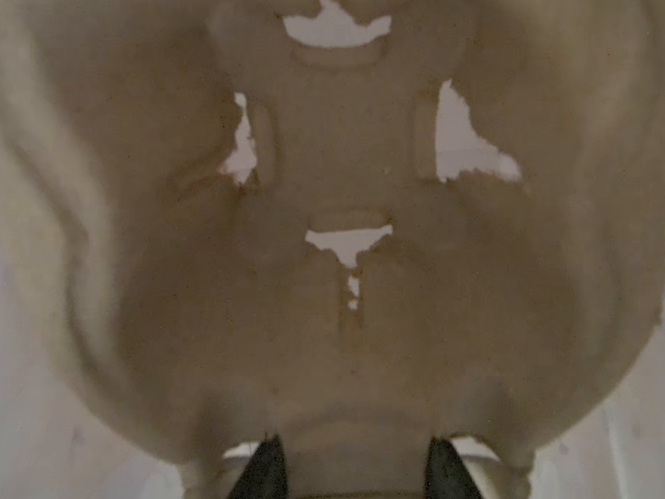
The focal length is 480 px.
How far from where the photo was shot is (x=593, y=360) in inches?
3.41

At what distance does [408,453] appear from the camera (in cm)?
9.7

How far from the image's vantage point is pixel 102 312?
0.282ft

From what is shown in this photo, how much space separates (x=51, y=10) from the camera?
0.06 m

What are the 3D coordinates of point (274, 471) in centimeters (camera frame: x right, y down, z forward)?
(-1.0, 3.6, 8.9)

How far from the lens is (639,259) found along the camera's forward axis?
0.257 feet

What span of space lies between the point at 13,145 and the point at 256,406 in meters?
0.06

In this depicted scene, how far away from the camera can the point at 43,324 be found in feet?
0.28

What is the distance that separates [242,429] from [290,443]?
11 millimetres

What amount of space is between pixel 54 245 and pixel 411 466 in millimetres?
75

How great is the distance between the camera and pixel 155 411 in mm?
95

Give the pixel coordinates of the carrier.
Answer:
(329, 229)

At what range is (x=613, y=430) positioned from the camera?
22.3 centimetres

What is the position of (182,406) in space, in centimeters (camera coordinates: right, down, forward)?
(-2.9, 2.8, 9.8)
